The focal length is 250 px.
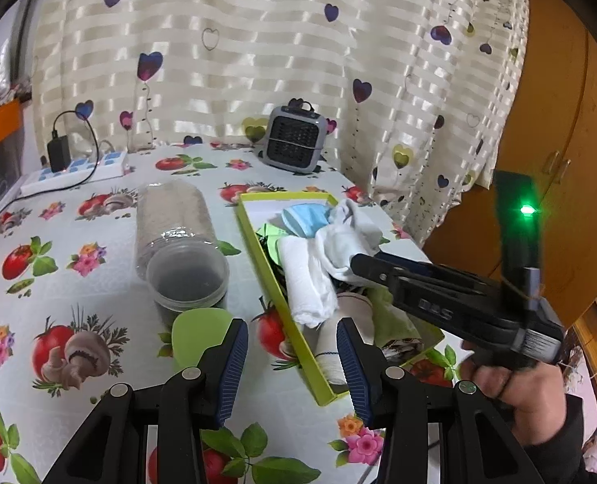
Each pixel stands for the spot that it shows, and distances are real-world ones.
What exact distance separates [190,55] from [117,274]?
440 mm

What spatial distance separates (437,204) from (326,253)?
0.803m

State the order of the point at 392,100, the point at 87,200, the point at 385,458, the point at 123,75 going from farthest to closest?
the point at 392,100
the point at 123,75
the point at 87,200
the point at 385,458

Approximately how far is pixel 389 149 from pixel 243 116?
40.5 cm

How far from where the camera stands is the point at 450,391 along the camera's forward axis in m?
0.064

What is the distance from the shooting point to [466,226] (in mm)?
853

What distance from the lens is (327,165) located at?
605 millimetres

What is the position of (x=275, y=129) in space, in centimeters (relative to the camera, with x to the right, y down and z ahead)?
(-4.5, -22.6, 46.7)

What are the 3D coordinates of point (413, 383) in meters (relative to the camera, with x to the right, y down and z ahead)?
(0.039, 0.046, 0.067)

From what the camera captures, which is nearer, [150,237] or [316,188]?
[150,237]

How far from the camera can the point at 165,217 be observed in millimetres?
218

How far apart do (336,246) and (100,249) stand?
0.281m

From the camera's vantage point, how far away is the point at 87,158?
360 mm

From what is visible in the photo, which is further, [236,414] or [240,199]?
[240,199]

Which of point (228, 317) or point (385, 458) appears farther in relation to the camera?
point (228, 317)

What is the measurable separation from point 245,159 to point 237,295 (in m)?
0.372

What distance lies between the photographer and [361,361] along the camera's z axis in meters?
0.083

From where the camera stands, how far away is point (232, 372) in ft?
0.273

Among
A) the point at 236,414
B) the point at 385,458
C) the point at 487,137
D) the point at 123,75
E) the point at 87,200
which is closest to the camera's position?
the point at 385,458

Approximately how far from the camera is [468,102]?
0.602 m

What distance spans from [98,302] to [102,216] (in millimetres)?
161

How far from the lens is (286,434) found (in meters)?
0.154

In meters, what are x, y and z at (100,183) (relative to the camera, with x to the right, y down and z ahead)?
(-0.360, -0.117, 0.347)
